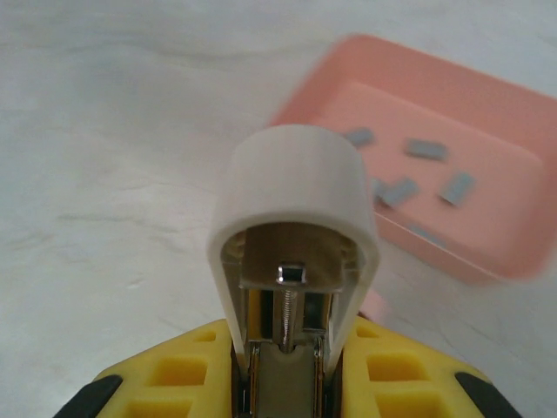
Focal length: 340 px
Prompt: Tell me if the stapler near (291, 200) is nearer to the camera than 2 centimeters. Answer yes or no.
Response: No.

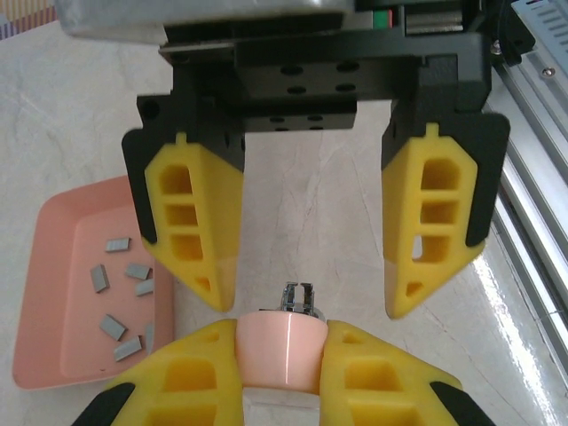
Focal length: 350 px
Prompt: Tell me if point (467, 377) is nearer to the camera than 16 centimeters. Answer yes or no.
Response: No.

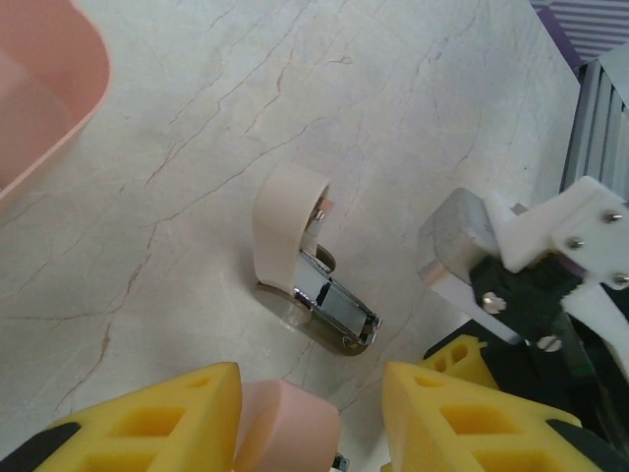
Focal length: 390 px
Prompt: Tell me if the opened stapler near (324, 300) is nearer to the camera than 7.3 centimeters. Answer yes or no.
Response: No.

